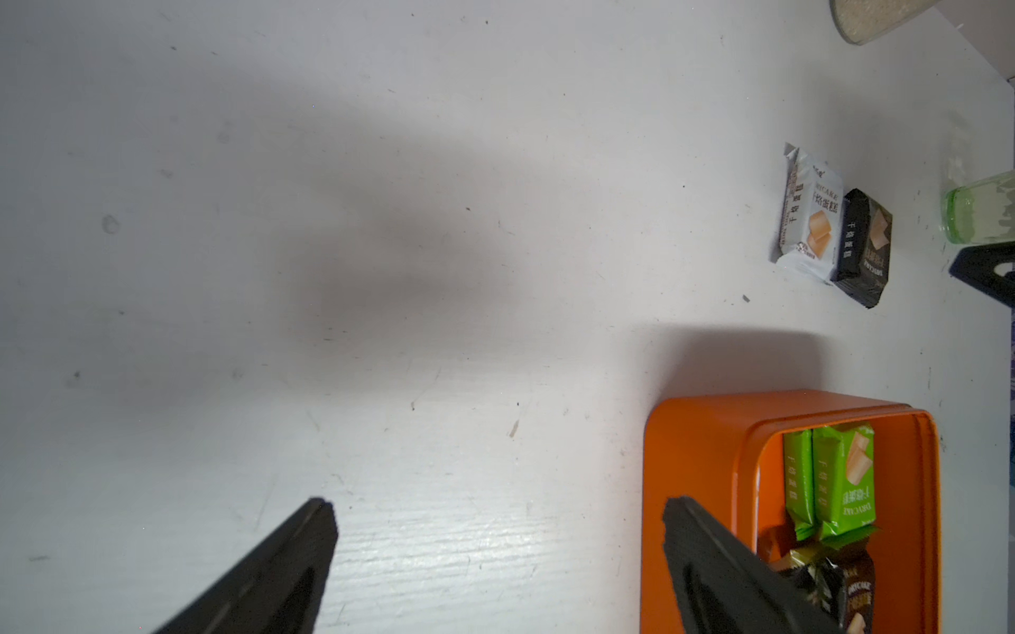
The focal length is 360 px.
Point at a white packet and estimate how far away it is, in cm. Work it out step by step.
Pixel: (812, 207)
Edges: (807, 272), (815, 159)
Size in the image = √((815 - 807)² + (272 - 159)²) = 113 px
True size ≈ 7.8 cm
Distance from the camera = focal length · true size / size in the image = 360 · 7.8 / 113 = 24.8 cm
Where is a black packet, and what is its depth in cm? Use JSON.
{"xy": [865, 245], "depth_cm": 28.0}
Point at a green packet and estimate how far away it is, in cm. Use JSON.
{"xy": [843, 445], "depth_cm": 22.7}
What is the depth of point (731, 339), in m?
0.24
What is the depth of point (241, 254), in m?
0.13
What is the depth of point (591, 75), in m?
0.20
